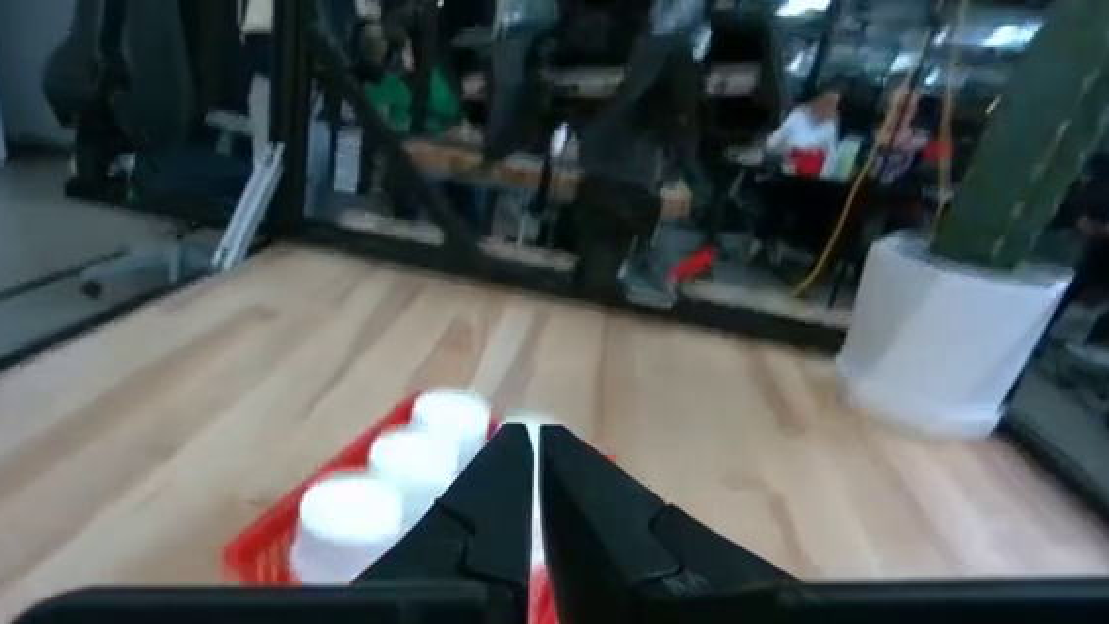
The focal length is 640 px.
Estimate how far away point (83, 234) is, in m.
3.134
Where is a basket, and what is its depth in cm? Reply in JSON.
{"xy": [258, 552], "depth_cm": 22.5}
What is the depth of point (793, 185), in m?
3.574
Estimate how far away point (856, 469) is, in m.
0.459
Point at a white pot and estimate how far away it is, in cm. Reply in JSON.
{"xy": [950, 320], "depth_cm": 48.9}
